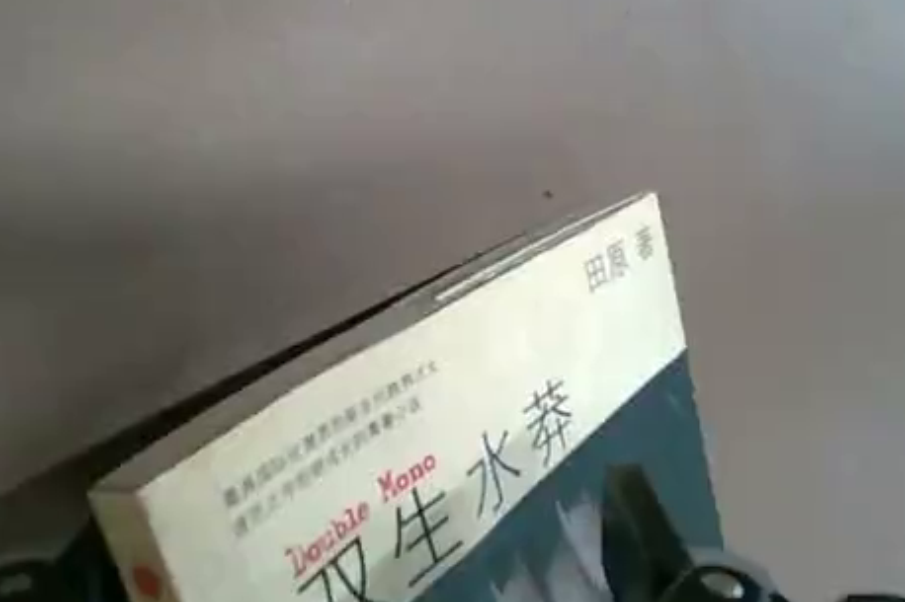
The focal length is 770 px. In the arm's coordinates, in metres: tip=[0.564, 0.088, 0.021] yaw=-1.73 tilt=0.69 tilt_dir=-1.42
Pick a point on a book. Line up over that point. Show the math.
Book: pixel (457, 478)
Going straight down, the gripper lands at: (399, 478)
Error right in the picture ≈ 0.011 m
Error up in the picture ≈ -0.001 m
Picture right, in the arm's axes = (cos(yaw), sin(yaw)) = (cos(-1.73), sin(-1.73)) = (-0.159, -0.987)
Picture up, in the arm's axes = (-sin(yaw), cos(yaw)) = (0.987, -0.159)
Move = error right × picture right + error up × picture up = 0.011 × (-0.159, -0.987) + (-0.001) × (0.987, -0.159) = (-0.003, -0.011) m
Goal = tip + move = (0.564, 0.088) + (-0.003, -0.011) = (0.561, 0.077) m
Distance to move = √((-0.003)² + (-0.011)²) = 0.011 m
Lined up before the move (within 0.02 m)? 0.011 < 0.02, so yes
